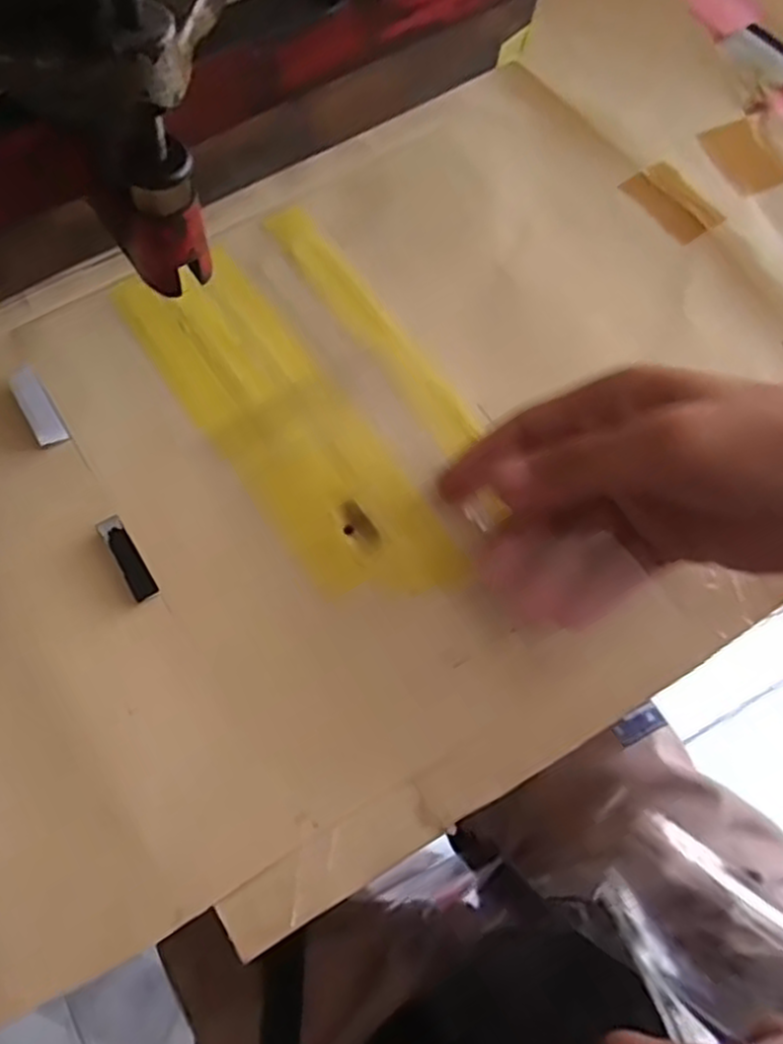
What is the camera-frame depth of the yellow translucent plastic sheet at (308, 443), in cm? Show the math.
Opposite edges: (189, 283), (425, 590)
Actual span parallel to the image plane: about 16.7 cm
Span in pixels = sqrt((425 - 189)^2 + (590 - 283)^2) = 387 px
Focal length: about 760 px
Depth = focal length * actual span / span in pixels = 760 * 16.7 / 387 = 32.8 cm
